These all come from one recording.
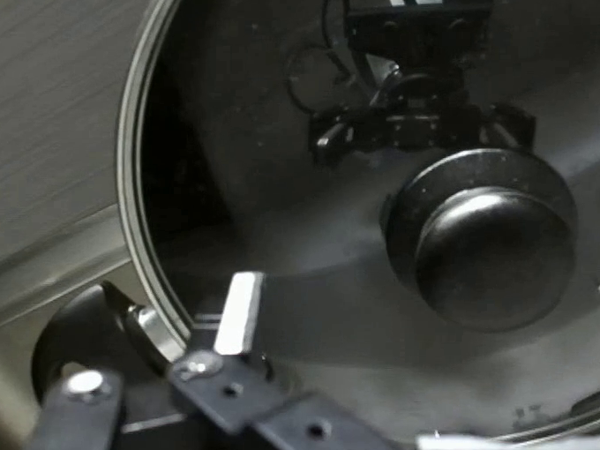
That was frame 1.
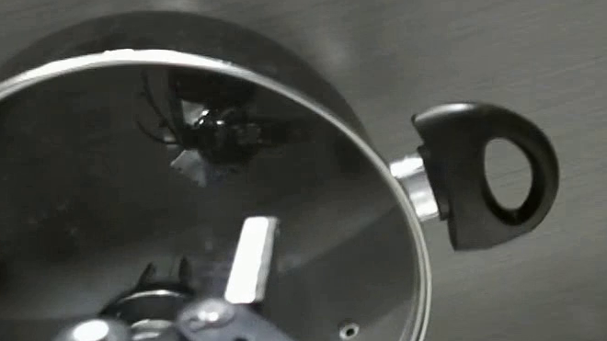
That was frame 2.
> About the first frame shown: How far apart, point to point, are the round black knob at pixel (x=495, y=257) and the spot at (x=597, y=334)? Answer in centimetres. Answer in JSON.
{"value_cm": 11.8}
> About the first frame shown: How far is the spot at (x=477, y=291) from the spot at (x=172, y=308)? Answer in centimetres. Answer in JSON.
{"value_cm": 12.7}
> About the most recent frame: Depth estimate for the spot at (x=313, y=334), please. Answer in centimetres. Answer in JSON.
{"value_cm": 37.2}
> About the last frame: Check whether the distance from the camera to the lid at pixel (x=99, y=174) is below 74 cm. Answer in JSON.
{"value": true}
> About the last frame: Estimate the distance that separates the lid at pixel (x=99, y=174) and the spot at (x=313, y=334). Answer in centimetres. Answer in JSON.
{"value_cm": 15.4}
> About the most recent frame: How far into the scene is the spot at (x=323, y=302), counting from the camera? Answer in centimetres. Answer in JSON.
{"value_cm": 37.8}
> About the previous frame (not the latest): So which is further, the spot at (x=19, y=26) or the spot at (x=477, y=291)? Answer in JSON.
{"value": "spot at (x=19, y=26)"}
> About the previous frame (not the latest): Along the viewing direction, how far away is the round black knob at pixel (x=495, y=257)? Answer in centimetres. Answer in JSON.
{"value_cm": 18.1}
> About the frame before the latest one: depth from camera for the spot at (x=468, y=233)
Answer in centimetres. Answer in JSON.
{"value_cm": 18.0}
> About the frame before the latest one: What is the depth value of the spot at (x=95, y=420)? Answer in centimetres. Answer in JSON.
{"value_cm": 9.9}
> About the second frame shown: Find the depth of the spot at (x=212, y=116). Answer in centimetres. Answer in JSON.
{"value_cm": 38.5}
